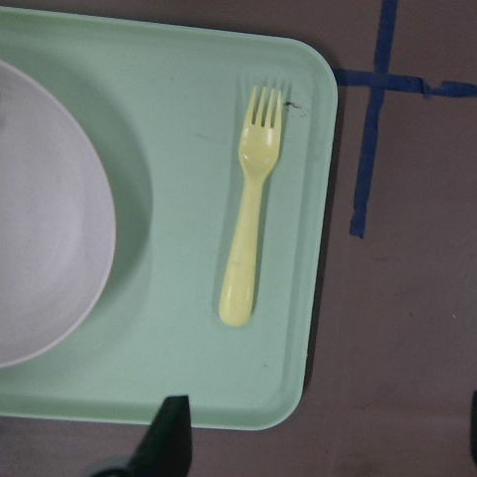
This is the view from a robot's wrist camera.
The approach-axis offset between the TCP and the fork is 15.2cm.
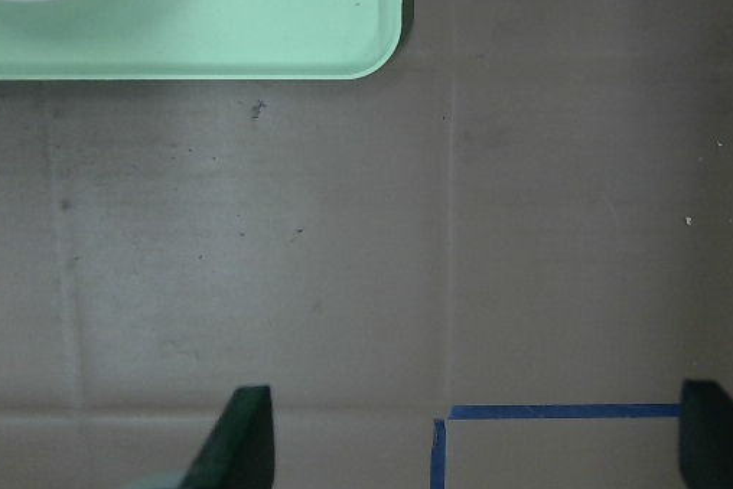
The approach-axis offset between the TCP and the tray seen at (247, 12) is 26.3cm.
